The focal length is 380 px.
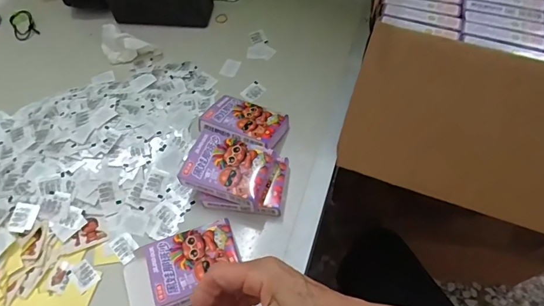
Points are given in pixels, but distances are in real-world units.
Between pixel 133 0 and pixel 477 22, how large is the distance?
0.473 meters

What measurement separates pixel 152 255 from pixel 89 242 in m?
0.086

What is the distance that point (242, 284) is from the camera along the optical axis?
0.284m

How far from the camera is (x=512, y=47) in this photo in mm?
415

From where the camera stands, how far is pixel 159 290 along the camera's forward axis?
375 millimetres

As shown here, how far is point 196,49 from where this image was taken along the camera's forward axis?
0.576 m

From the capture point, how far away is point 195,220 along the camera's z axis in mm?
434

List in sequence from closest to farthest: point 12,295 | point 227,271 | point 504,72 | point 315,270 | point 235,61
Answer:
1. point 227,271
2. point 504,72
3. point 12,295
4. point 235,61
5. point 315,270

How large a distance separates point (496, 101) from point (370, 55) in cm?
14.8

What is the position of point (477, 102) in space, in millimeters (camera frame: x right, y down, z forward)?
(200, -49, 372)

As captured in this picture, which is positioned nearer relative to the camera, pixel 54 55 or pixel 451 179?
pixel 451 179

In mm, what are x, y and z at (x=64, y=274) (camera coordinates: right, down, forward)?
(-220, 129, 406)

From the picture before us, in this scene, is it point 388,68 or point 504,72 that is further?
point 388,68

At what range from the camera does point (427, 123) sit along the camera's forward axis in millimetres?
421

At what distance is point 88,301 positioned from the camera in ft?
1.284

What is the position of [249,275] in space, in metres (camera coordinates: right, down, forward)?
(-0.017, 0.090, 0.281)

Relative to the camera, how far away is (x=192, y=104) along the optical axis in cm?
51.8

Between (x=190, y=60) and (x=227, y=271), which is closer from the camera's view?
(x=227, y=271)

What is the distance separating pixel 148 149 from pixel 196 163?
0.283 feet

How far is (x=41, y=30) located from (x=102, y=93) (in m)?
0.219

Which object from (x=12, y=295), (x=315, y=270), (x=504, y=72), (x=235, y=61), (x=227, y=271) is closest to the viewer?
(x=227, y=271)

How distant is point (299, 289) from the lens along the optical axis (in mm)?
276

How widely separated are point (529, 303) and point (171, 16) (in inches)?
41.13
